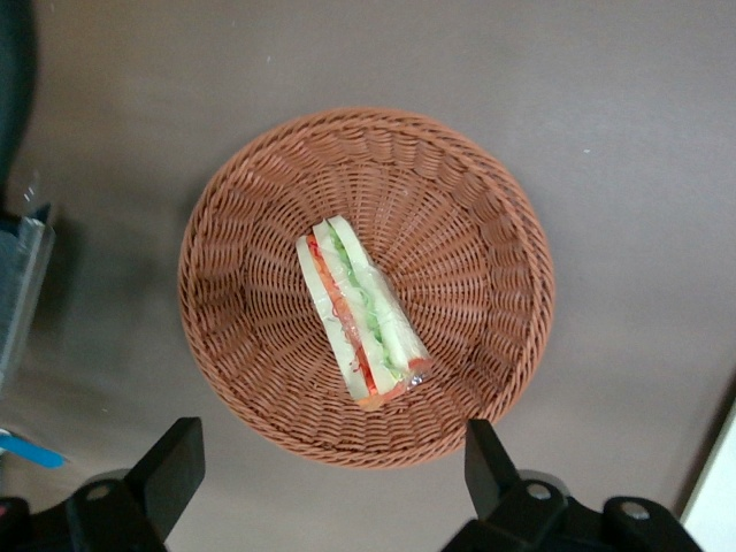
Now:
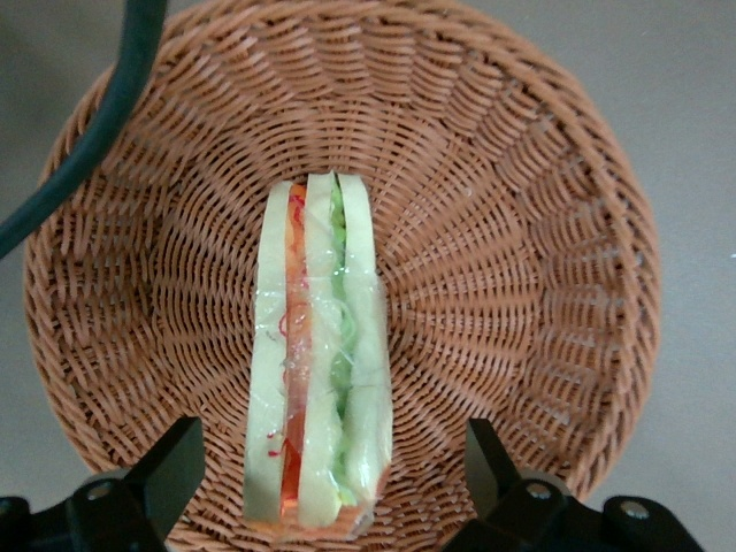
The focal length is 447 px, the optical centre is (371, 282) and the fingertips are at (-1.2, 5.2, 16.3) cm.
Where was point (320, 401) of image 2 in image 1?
[366, 338]
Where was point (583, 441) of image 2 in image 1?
[518, 354]
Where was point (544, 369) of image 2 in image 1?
[497, 316]
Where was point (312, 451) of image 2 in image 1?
[371, 361]
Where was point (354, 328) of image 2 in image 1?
[369, 297]
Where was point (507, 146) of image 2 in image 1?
[455, 185]
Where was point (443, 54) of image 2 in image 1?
[406, 140]
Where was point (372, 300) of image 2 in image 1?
[373, 280]
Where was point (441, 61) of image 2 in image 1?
[405, 143]
